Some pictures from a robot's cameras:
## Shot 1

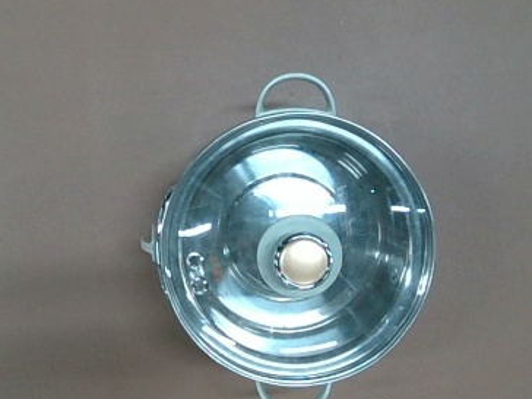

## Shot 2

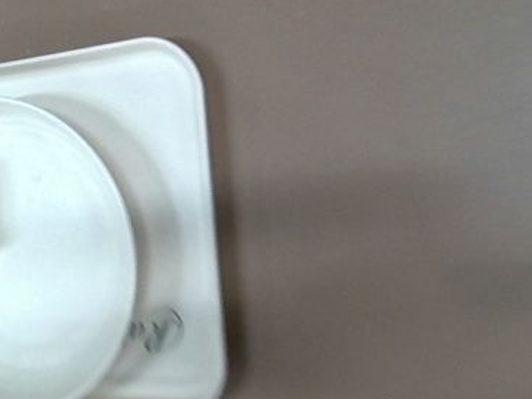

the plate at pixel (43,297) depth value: 35.3 cm
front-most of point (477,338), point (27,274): Point (477,338)
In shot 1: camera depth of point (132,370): 62.3 cm
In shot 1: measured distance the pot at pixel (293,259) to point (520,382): 36.9 cm
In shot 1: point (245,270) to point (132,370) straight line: 18.5 cm
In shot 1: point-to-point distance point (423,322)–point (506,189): 17.3 cm
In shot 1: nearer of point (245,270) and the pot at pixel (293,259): The pot at pixel (293,259)
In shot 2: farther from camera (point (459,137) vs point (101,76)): Point (101,76)
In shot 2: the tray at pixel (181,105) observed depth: 31.7 cm
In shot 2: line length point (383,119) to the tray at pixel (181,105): 11.0 cm
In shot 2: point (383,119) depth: 29.5 cm
